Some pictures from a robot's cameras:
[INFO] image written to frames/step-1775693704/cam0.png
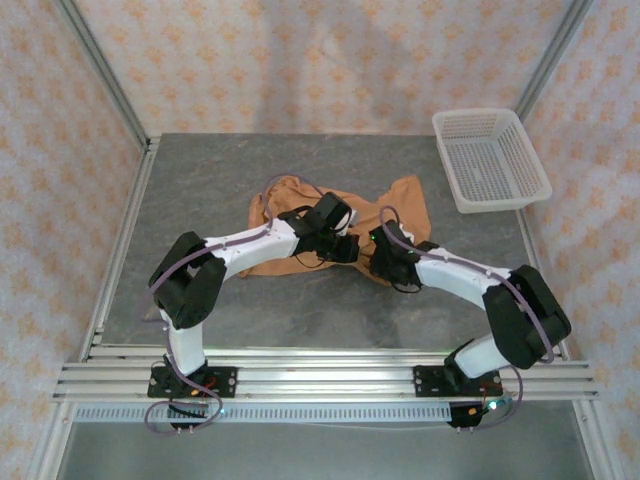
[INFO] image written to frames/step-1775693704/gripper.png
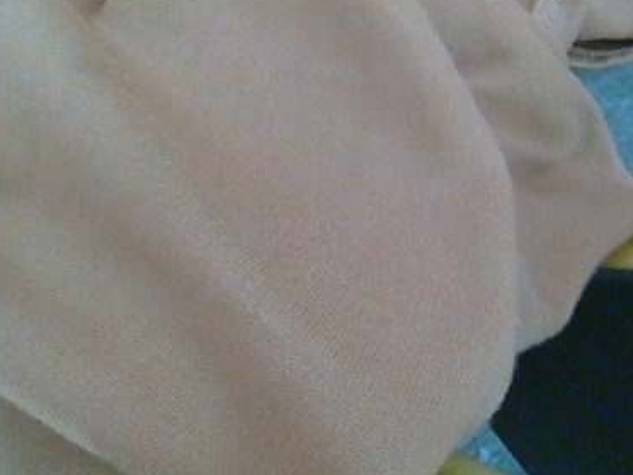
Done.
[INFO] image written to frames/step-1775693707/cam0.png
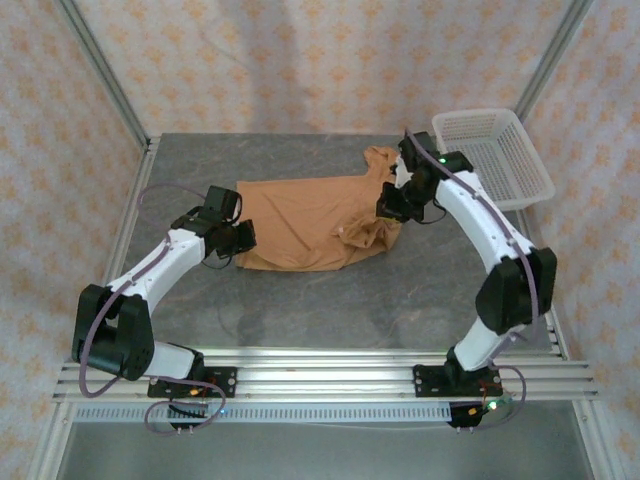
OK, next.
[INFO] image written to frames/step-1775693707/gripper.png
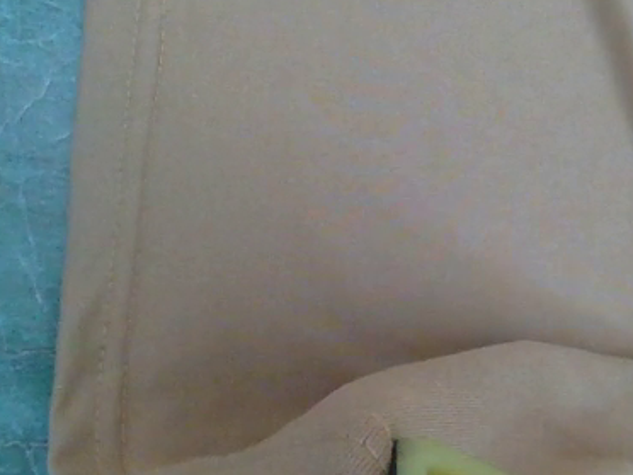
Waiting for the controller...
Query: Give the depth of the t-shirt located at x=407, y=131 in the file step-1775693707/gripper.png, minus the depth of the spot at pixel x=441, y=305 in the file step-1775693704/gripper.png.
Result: 4.3 in
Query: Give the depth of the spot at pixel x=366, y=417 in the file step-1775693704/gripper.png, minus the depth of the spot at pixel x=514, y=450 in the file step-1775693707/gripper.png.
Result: -3.8 in
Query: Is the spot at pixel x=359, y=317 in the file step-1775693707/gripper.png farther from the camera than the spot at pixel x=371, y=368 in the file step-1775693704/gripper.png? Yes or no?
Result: Yes
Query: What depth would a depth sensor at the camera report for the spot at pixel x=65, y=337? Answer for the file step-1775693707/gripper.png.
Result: 6.6 in
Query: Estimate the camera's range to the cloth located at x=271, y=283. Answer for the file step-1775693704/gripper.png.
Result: 2.9 in
